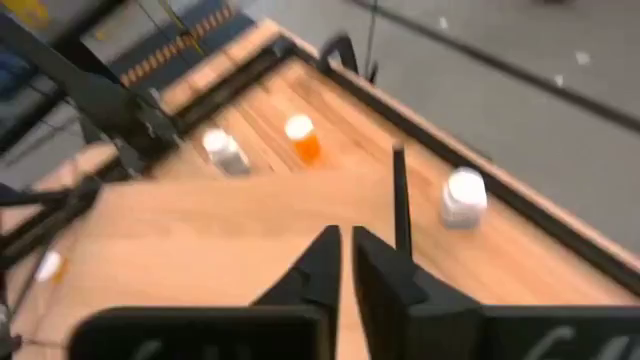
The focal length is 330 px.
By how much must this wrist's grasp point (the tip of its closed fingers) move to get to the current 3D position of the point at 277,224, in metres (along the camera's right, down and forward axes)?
(-0.053, 0.027, 0.234)

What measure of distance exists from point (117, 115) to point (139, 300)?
0.373 meters

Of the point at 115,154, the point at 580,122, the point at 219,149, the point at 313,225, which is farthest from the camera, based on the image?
the point at 580,122

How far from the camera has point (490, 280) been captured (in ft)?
1.298

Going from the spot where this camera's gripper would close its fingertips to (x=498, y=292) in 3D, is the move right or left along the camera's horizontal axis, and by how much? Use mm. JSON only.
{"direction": "right", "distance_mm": 207}

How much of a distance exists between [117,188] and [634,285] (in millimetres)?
631

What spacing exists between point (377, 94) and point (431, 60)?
4.492 ft

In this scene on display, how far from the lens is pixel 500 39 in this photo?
5.540ft

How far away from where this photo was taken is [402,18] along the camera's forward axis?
199.2 cm

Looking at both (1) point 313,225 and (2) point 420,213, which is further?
(2) point 420,213

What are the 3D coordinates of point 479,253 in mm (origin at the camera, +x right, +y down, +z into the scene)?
(208, 93, 415)

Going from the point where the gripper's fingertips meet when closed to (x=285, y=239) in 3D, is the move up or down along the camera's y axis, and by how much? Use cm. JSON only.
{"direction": "down", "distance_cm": 4.1}

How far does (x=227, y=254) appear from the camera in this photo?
1.121ft

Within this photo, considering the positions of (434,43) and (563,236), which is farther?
(434,43)

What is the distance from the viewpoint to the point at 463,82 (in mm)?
1615

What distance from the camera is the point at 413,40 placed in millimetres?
1865

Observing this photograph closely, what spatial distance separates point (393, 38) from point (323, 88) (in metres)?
1.509

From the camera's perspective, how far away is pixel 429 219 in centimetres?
45.4

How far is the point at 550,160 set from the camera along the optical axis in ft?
4.254

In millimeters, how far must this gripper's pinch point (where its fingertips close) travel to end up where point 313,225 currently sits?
224

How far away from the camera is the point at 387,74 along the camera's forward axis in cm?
178.8

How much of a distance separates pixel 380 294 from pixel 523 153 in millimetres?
1534

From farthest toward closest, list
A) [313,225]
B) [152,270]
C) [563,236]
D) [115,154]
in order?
1. [115,154]
2. [563,236]
3. [152,270]
4. [313,225]

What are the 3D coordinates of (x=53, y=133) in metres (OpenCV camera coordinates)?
(-1.903, -0.345, 2.310)

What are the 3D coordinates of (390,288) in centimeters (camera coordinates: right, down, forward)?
(1.4, 2.1, 6.4)

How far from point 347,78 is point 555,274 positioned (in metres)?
0.450

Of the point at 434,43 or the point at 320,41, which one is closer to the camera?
the point at 434,43
